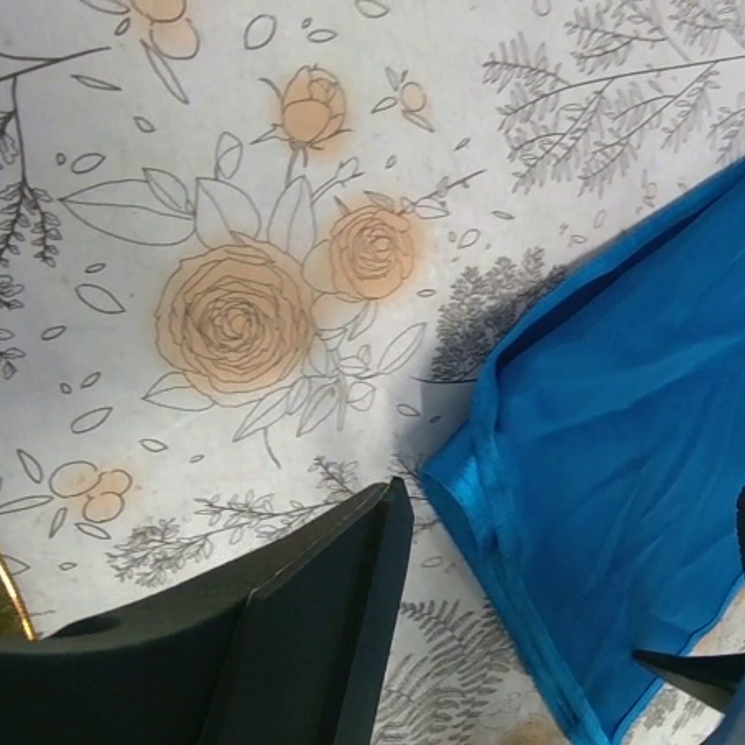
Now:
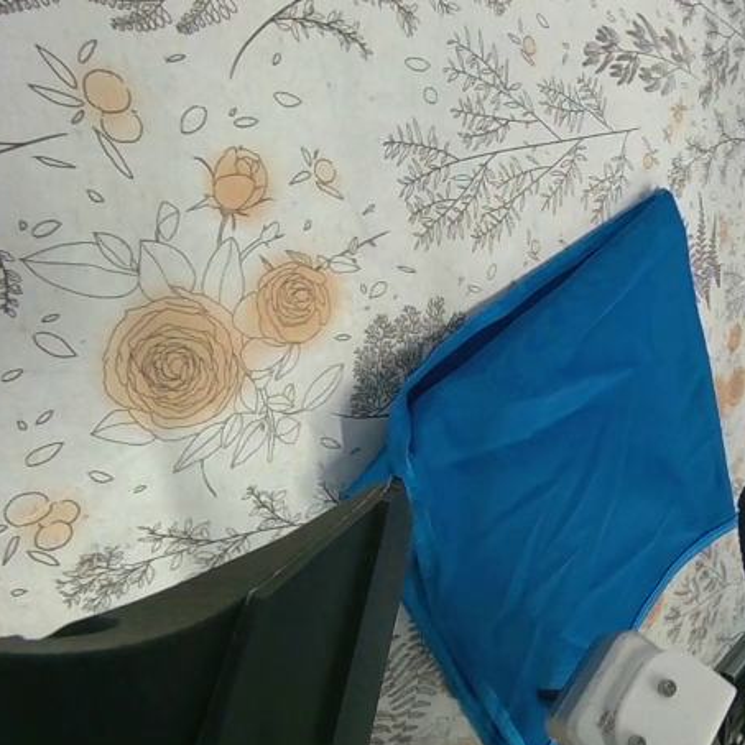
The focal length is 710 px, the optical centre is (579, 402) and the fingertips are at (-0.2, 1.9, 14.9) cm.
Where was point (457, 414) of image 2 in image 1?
[549, 382]
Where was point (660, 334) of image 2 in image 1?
out of view
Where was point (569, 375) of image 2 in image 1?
[679, 339]
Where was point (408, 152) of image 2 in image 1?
[512, 75]
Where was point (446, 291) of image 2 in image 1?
[546, 241]
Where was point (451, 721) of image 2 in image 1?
[523, 697]
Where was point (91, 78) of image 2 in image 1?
out of view
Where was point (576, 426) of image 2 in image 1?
[680, 395]
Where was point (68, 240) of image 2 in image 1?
[113, 177]
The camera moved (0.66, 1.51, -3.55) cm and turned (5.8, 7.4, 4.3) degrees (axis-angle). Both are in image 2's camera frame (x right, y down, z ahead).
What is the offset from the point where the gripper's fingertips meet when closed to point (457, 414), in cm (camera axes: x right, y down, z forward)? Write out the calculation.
Match in image 1: (549, 382)
Lens distortion: small
Without the rotation = (549, 382) rotated by (-5.8, -7.4, -4.3) degrees = (457, 460)
Disparity in y = 460 - 414 = 46 px
Pixels from centre = 460 - 402 = 58 px
Depth = (focal length * move down - pixels from centre * move ahead) / disparity = (710 * 1.51 - 58 * (-3.55)) / 46 = (1072.1 - (-205.9)) / 46 = 1278 / 46 = 27.8 cm
Right of the camera = (x - centre x) * depth / focal length = (457 - 579) * 27.8 / 710 = -4.8 cm
Down from the camera = (y - centre y) * depth / focal length = (414 - 402) * 27.8 / 710 = 0.5 cm
From the fingertips = (right, down, depth) - fingertips = (-4.8, 0.5, 27.8) - (-0.2, 1.9, 14.9) = (-4.6, -1.4, 12.9) cm
Would closing now pinch that exact spot? no
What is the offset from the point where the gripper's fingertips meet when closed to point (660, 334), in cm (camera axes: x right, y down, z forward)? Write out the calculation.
Match in image 1: out of view, so can't triangulate
Depth by eye ~ 40.0 cm
Right of the camera = (x - centre x) * depth / focal length = (660 - 579) * 40.0 / 710 = 4.6 cm
Down from the camera = (y - centre y) * depth / focal length = (334 - 402) * 40.0 / 710 = -3.8 cm
From the fingertips = (right, down, depth) - fingertips = (4.6, -3.8, 40.0) - (-0.2, 1.9, 14.9) = (4.8, -5.7, 25.1) cm
Would closing now pinch that exact spot? no
